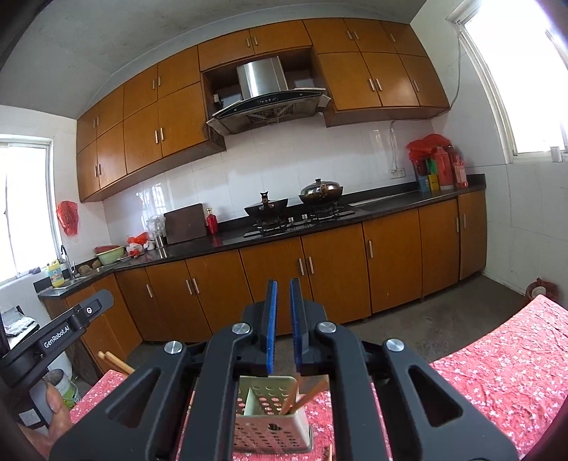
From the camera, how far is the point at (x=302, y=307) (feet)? 0.3
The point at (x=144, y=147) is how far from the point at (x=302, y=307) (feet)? 6.1
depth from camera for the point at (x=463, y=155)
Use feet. 4.3
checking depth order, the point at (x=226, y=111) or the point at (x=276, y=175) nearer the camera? point at (x=226, y=111)
